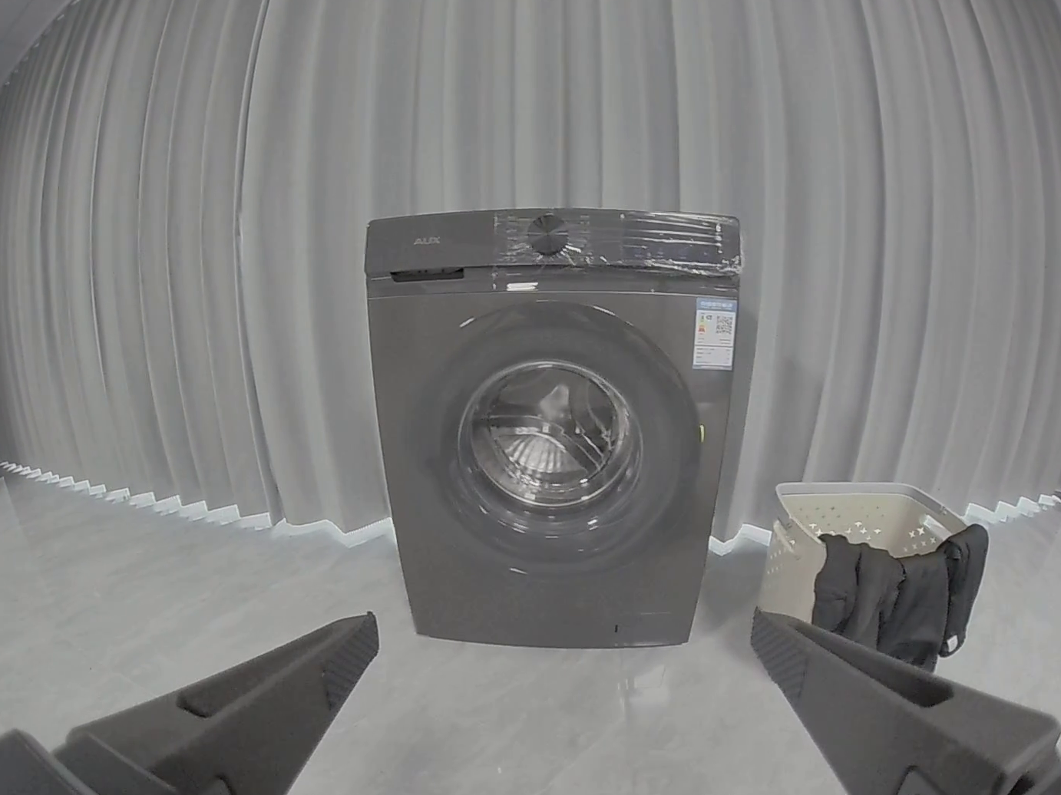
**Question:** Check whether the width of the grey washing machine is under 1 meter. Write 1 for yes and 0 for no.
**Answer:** 1

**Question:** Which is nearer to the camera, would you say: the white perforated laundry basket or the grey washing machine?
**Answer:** Should be the grey washing machine.

